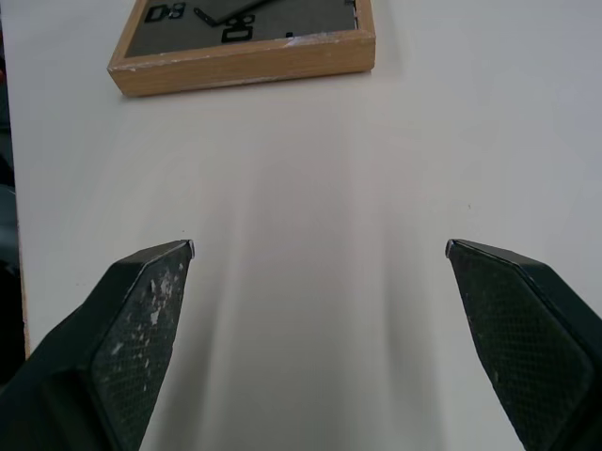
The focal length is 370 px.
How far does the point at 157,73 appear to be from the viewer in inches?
8.40

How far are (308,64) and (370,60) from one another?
0.03m

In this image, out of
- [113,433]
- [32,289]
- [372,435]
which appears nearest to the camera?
[113,433]

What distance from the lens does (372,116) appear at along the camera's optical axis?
0.638 ft

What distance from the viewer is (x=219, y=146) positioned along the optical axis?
19.8 cm

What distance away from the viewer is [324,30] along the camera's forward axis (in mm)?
202

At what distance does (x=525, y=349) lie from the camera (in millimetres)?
69

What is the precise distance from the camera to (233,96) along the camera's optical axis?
8.56 inches

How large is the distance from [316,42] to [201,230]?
0.12m

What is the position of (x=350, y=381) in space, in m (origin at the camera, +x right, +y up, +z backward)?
(0.019, -0.056, -0.132)

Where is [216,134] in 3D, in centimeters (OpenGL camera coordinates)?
(-4.3, 5.0, -20.3)

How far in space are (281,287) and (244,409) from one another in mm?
48

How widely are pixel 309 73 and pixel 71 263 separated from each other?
160mm

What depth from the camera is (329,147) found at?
0.19 metres

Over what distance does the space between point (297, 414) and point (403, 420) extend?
36 mm

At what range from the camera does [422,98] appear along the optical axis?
196 mm

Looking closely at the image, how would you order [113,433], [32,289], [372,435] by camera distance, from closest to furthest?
[113,433], [372,435], [32,289]

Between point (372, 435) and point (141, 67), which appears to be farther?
point (141, 67)

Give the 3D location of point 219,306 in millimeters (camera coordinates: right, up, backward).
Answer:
(-32, -34, -153)

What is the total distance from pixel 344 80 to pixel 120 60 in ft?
0.43

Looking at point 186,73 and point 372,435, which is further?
point 186,73

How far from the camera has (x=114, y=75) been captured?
215 mm
